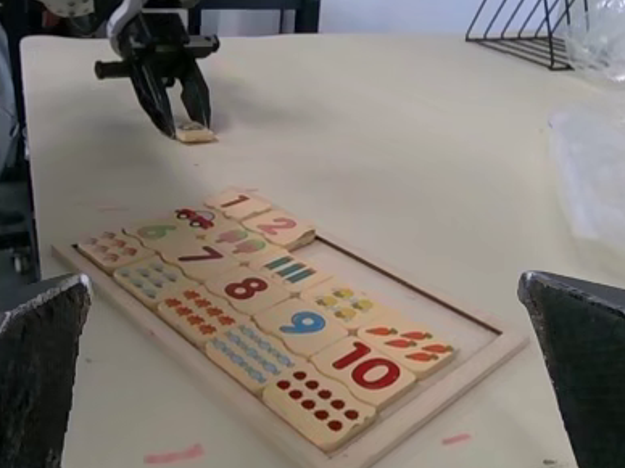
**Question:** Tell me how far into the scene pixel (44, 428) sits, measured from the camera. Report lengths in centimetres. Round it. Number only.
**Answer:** 8

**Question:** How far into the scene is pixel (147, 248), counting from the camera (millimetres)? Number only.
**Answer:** 325

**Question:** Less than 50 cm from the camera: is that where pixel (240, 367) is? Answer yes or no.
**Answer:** Yes

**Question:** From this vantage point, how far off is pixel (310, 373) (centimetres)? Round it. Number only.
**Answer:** 25

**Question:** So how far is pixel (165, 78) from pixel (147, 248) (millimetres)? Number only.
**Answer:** 231

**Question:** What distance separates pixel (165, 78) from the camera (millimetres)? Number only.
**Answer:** 510

